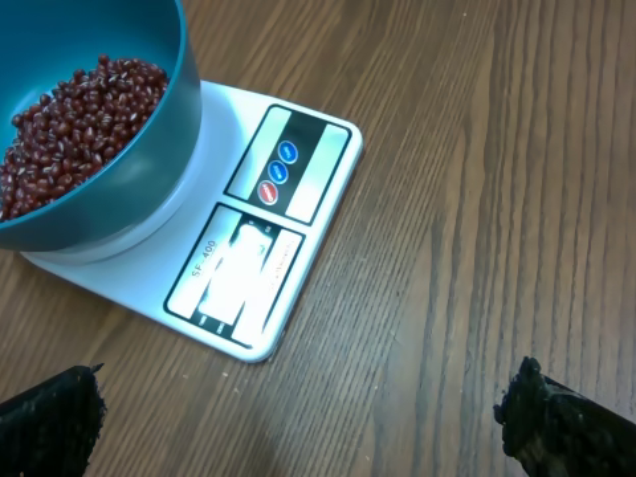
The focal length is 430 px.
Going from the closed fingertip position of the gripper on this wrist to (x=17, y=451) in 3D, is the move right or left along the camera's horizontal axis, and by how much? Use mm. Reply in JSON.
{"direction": "left", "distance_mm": 48}

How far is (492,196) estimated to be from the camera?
246 mm

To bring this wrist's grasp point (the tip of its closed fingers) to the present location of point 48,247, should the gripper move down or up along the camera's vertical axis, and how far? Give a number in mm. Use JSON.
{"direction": "up", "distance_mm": 30}

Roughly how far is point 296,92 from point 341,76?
0.108ft

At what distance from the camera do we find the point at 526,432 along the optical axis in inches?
3.70

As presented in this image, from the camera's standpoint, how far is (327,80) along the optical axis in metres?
0.298

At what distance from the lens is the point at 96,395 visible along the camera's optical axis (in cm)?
9.5

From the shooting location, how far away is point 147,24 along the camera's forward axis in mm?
249

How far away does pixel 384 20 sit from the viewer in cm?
31.1

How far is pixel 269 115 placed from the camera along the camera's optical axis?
26.7cm

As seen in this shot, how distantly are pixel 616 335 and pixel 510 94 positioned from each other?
153mm

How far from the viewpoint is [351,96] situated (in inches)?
11.38

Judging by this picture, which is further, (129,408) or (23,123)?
(23,123)

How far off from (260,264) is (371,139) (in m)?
0.108

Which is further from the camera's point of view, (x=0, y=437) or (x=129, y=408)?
(x=129, y=408)

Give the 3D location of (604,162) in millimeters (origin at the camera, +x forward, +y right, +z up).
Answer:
(244, 163, 43)

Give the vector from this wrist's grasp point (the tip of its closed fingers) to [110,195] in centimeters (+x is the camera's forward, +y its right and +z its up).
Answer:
(8.3, -8.4, 5.2)

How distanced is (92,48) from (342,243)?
20.4 cm

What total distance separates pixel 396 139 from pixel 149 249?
0.163 meters

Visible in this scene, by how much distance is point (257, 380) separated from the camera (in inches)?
8.88

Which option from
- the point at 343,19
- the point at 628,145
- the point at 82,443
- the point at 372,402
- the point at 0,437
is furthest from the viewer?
the point at 343,19

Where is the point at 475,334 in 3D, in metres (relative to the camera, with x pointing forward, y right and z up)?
(0.219, 0.080, -0.049)

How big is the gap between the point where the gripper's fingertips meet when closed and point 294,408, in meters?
0.134

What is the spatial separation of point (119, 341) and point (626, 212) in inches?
11.42

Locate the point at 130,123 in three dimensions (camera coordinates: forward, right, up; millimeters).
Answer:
(234, -103, 63)

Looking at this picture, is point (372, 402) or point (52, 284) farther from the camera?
point (52, 284)

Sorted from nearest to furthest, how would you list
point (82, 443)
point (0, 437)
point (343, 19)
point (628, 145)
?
point (0, 437) < point (82, 443) < point (628, 145) < point (343, 19)
